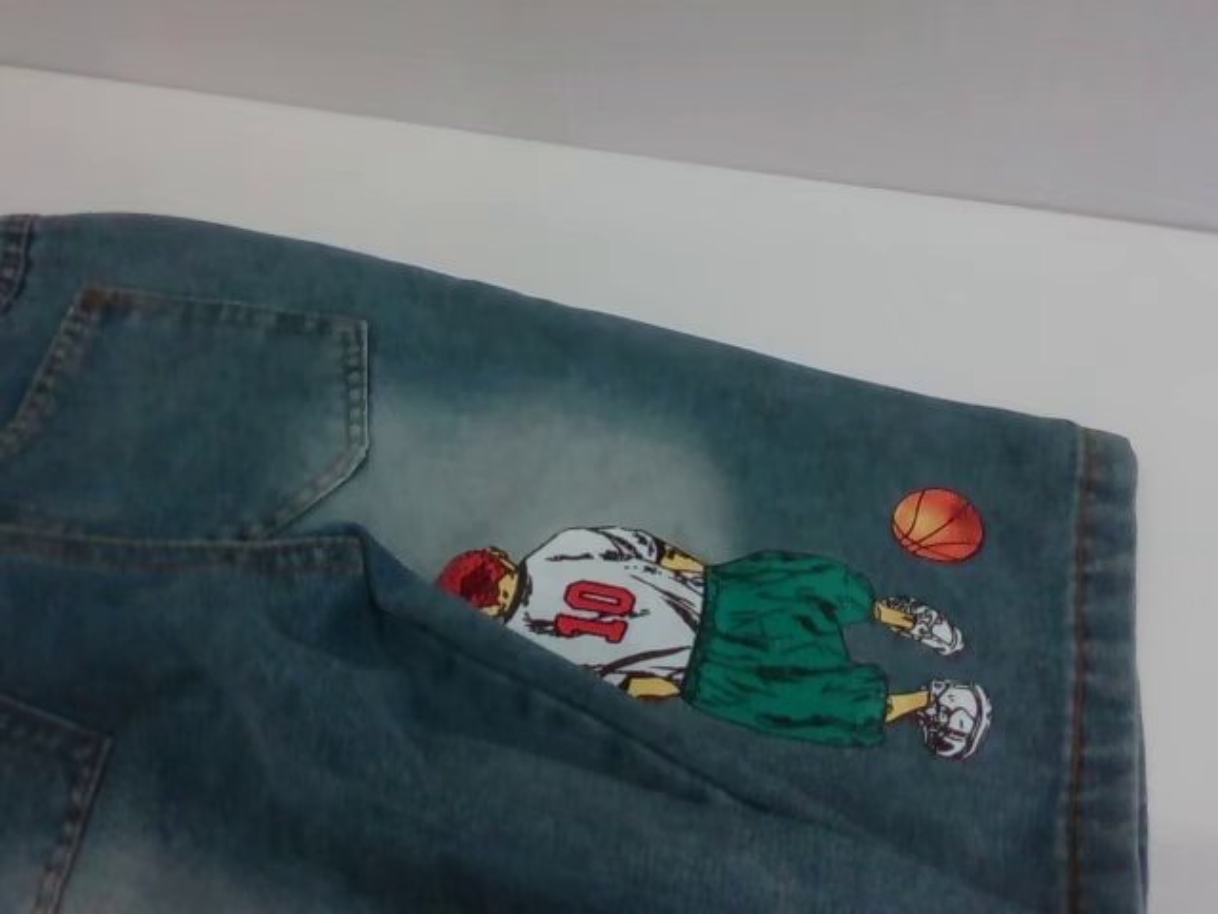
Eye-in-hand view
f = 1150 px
What's the grasp width for the orange basketball, in centimeters? Just the number. -> 2.7
Report the depth value at the orange basketball. Use centimeters. Just the number. -> 35.3
